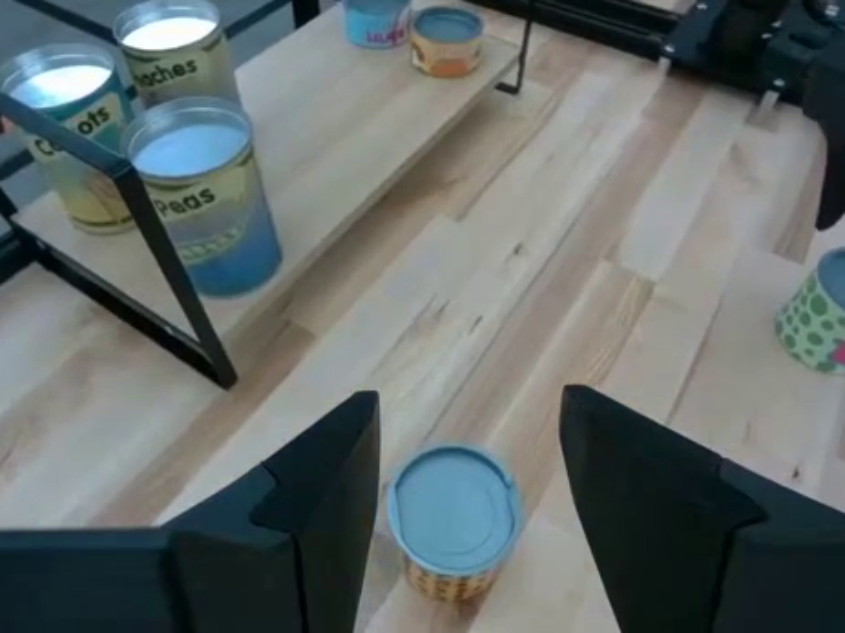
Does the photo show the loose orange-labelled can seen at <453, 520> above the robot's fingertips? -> no
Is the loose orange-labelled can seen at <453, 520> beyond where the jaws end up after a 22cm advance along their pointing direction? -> no
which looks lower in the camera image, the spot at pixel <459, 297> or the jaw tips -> the jaw tips
